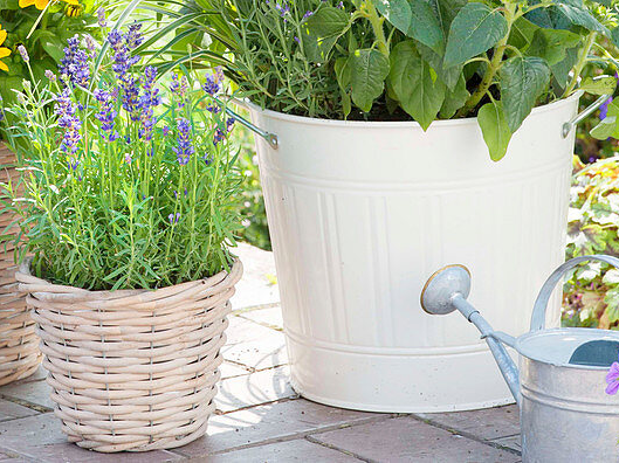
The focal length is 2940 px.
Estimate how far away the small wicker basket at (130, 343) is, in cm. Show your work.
Endpoints: (17, 276), (240, 276)
Real size ≈ 33.4 cm
Apparent size = 240 − 17 = 223 px
Distance from the camera = focal length × real size ÷ apparent size = 2940 × 33.4 ÷ 223 = 440.3 cm
